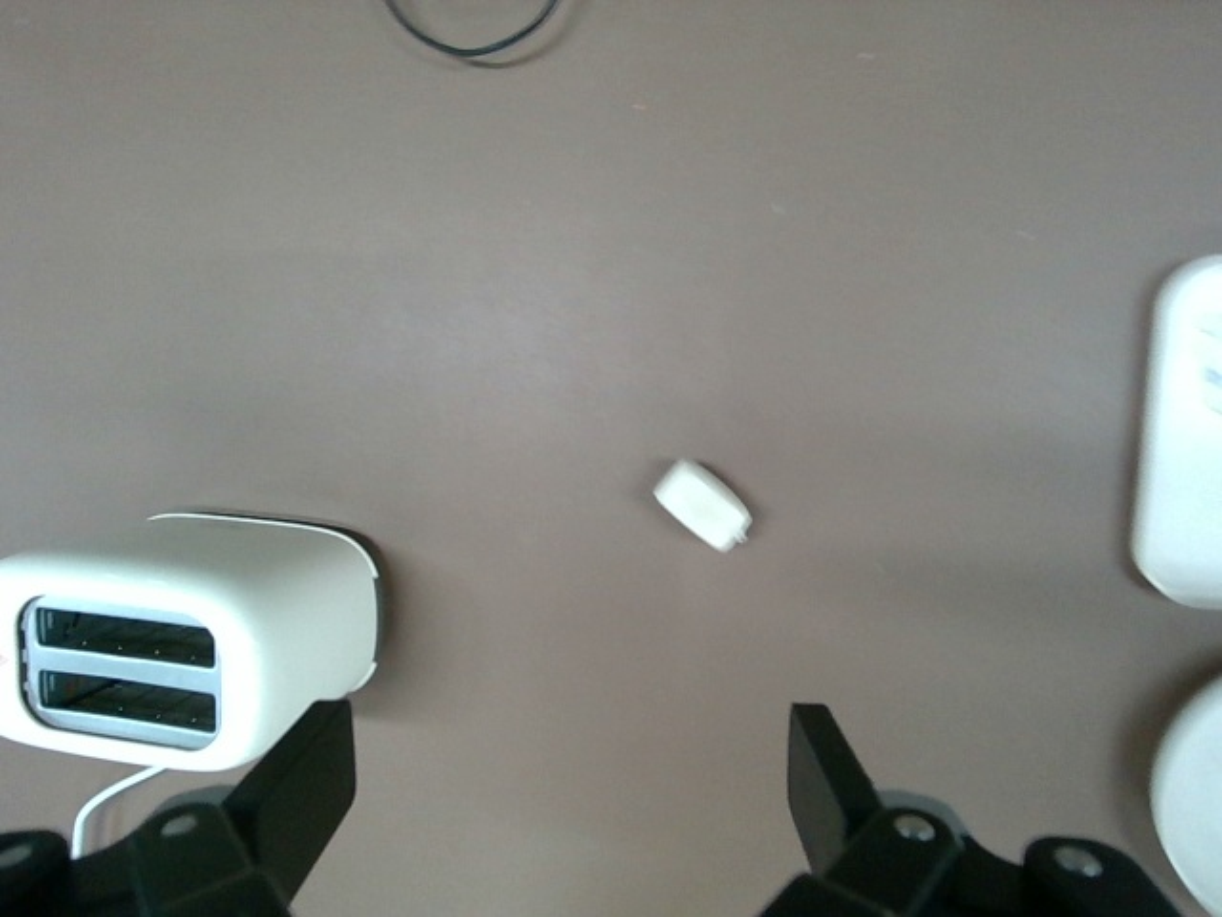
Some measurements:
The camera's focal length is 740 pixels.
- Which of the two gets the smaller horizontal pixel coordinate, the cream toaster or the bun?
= the cream toaster
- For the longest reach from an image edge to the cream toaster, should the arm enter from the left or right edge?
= right
